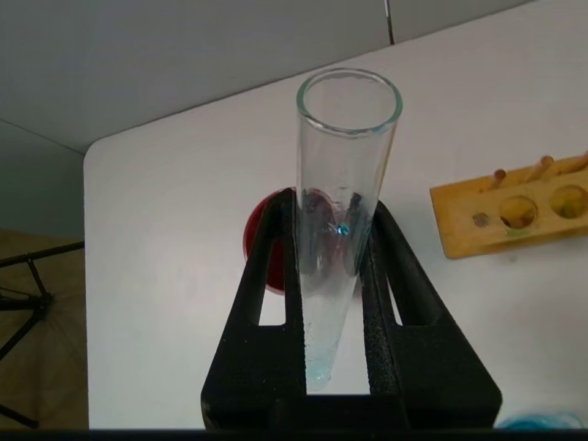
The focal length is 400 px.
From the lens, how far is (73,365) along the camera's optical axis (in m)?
1.352

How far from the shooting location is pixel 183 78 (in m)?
0.402

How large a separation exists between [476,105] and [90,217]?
0.443 metres

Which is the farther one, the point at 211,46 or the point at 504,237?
the point at 211,46

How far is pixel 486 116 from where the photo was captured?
358 millimetres

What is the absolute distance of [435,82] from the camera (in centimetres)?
37.8

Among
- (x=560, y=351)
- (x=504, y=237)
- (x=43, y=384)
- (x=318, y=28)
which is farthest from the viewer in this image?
(x=43, y=384)

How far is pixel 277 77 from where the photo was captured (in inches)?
16.72

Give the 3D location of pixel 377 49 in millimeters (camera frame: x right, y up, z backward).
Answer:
(86, 175, -402)

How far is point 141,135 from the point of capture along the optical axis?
475mm

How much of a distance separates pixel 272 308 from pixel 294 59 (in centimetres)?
25.0

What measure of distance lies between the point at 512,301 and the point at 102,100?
440 millimetres

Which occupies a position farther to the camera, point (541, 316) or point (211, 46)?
point (211, 46)

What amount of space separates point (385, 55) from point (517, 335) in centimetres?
28.7

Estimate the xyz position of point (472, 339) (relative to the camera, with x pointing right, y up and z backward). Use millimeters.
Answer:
(149, -99, -329)

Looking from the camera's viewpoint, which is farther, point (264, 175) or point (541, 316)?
point (264, 175)

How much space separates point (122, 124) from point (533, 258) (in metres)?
0.454

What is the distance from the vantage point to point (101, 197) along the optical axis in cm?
47.7

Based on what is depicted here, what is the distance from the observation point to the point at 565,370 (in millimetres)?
306

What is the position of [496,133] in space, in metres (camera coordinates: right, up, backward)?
(0.181, 0.078, -0.353)

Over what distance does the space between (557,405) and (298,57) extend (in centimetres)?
37.7

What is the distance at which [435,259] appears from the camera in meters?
0.349

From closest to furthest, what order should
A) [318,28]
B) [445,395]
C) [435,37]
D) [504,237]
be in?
[445,395] < [504,237] < [318,28] < [435,37]
